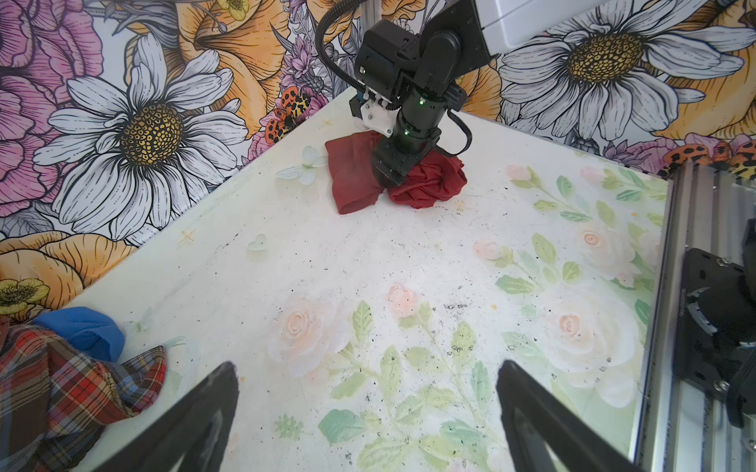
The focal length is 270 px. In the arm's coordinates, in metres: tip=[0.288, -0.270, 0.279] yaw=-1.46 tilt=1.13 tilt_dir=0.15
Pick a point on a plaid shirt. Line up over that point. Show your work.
Plaid shirt: at (61, 384)
Spot straight below the gripper: (385, 428)
Gap right in the picture ≈ -0.361 m
Gap up in the picture ≈ 0.038 m
Picture right, in the arm's axes = (cos(yaw), sin(yaw)) = (cos(-1.46), sin(-1.46)) = (0.111, -0.994)
Picture up, in the arm's axes = (-sin(yaw), cos(yaw)) = (0.994, 0.111)
Move = gap right * picture right + gap up * picture up = -0.361 * (0.111, -0.994) + 0.038 * (0.994, 0.111) = (-0.002, 0.363) m
Goal = tip + move = (0.288, -0.270) + (-0.002, 0.363) = (0.286, 0.093) m
Distance to move = sqrt((-0.002)^2 + 0.363^2) = 0.363 m
Lined up already (within 0.02 m)? 0.363 >= 0.02, so no
